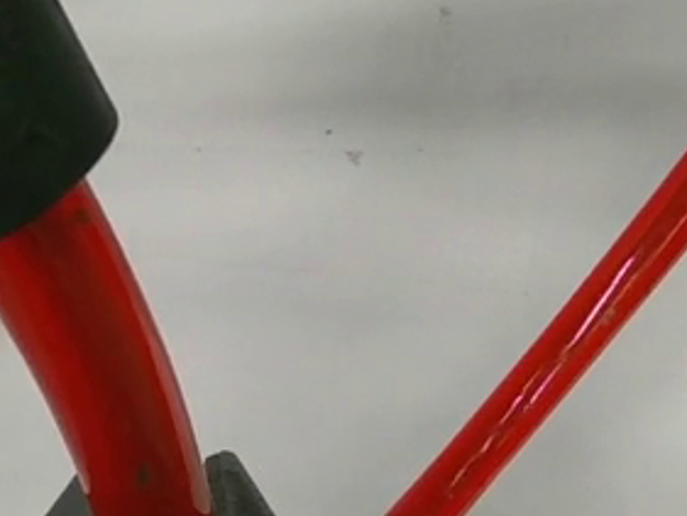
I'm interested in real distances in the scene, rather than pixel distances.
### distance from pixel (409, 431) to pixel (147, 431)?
273 mm

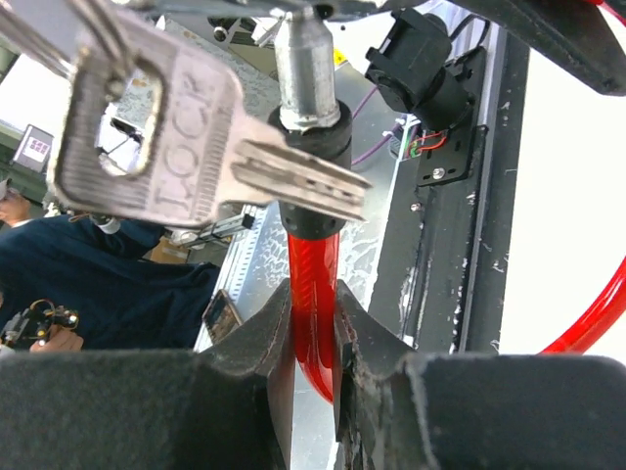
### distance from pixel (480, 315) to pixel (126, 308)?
805 mm

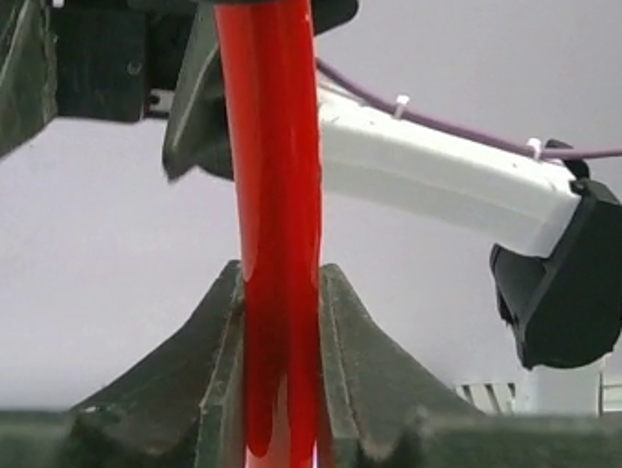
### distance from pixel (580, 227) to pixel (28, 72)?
319 mm

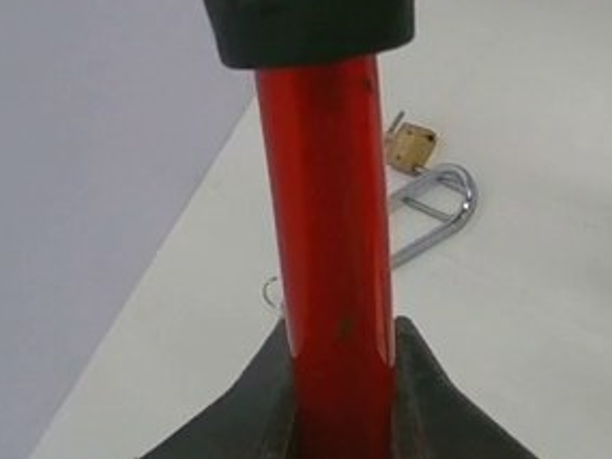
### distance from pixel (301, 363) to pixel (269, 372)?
15 mm

